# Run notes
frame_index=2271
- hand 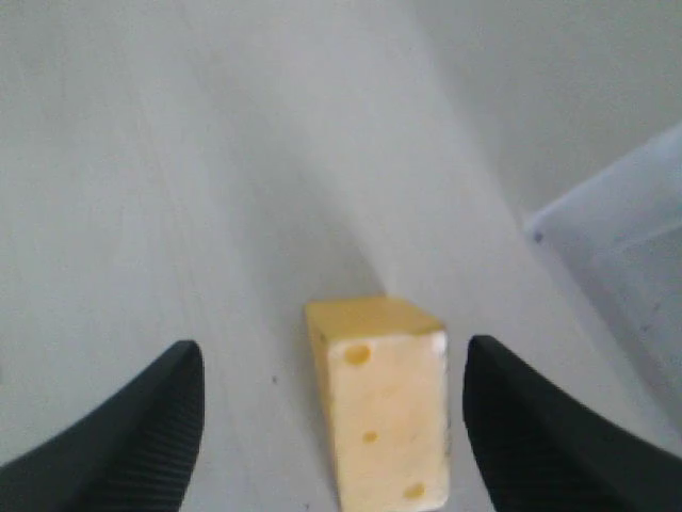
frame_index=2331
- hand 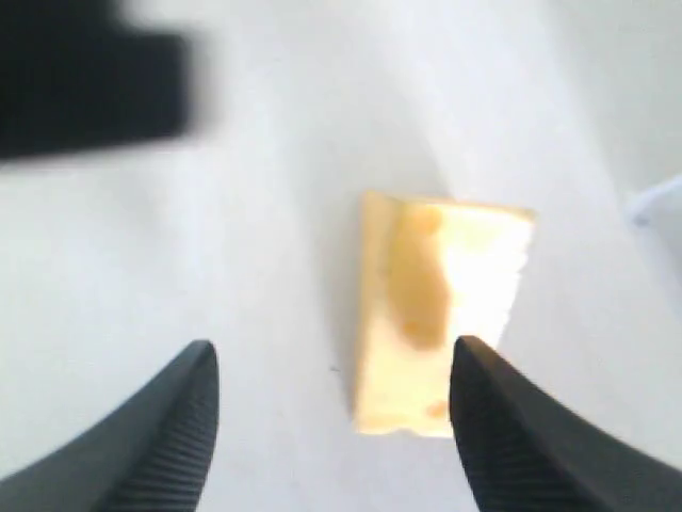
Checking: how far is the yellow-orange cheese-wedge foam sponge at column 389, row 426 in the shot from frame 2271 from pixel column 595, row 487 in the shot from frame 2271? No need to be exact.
About 80 mm

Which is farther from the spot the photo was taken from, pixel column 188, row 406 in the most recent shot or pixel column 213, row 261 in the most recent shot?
Pixel column 213, row 261 in the most recent shot

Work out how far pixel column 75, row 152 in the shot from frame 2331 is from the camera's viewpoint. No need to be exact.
About 158 mm

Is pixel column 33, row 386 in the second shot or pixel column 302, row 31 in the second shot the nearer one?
Pixel column 33, row 386 in the second shot

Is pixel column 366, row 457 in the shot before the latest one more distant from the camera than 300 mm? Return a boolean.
False

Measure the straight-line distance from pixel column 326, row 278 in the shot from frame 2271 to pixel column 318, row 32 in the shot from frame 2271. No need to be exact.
About 115 mm

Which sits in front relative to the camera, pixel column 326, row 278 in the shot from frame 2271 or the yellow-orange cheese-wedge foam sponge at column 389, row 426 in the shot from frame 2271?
The yellow-orange cheese-wedge foam sponge at column 389, row 426 in the shot from frame 2271

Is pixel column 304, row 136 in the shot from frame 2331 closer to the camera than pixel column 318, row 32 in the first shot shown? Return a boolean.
True

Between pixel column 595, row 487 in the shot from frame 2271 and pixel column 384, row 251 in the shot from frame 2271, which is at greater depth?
Pixel column 384, row 251 in the shot from frame 2271

